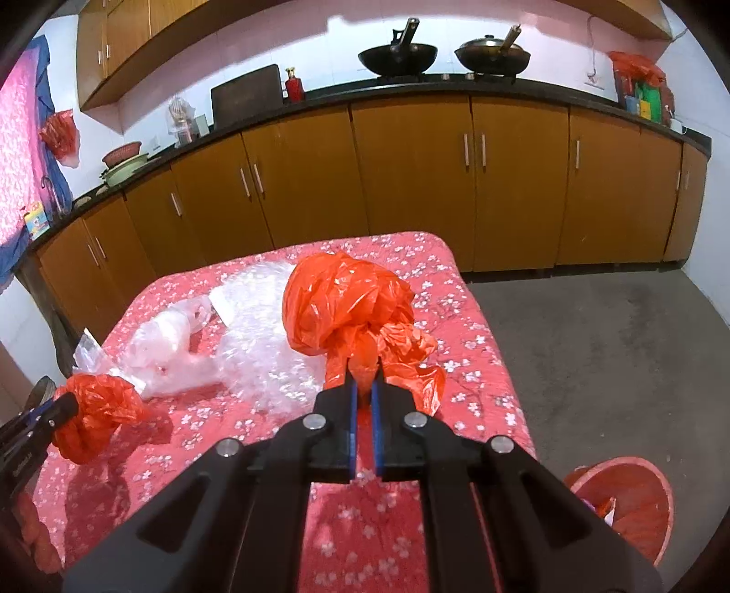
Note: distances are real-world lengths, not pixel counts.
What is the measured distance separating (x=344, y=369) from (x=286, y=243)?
1006mm

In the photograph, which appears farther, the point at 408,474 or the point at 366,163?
the point at 366,163

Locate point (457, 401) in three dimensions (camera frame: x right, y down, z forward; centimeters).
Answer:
(6.8, 7.5, 18.5)

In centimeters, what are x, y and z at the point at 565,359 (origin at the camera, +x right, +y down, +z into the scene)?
(64.7, 19.9, 71.3)

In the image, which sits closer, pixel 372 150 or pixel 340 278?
pixel 340 278

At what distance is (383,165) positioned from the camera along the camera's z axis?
836 mm

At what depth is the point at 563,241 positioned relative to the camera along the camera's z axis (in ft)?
2.97

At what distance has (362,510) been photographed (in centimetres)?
13.3

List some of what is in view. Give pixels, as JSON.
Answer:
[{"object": "red bin", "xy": [638, 511]}]

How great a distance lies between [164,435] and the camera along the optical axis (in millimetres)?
184

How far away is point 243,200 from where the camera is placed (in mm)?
940

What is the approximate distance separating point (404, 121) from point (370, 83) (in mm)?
608

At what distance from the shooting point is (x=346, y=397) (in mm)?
90

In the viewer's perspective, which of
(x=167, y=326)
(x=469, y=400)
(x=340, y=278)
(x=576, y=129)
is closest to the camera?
(x=340, y=278)

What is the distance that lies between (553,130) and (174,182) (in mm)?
1456

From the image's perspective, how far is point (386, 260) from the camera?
0.35m

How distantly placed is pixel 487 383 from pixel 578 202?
1.04 meters

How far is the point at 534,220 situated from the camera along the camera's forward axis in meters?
0.88
